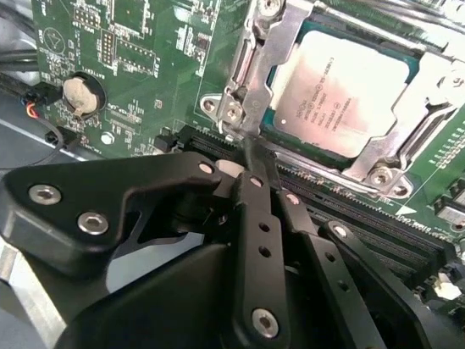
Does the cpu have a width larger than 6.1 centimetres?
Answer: no
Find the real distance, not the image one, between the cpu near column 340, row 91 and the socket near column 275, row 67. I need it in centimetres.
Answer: 3
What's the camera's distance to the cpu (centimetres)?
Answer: 13
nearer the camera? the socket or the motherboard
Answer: socket
